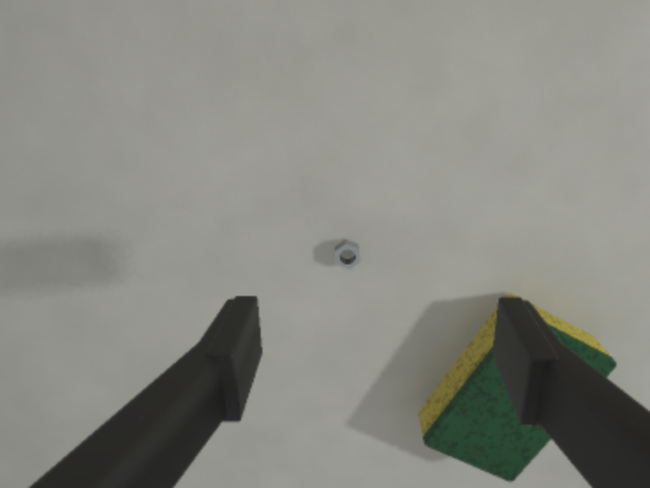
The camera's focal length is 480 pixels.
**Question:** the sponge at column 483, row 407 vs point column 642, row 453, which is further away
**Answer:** the sponge at column 483, row 407

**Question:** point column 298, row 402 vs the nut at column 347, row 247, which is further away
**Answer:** point column 298, row 402

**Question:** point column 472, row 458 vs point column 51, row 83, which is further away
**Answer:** point column 472, row 458

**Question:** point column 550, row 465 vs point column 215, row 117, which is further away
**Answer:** point column 550, row 465

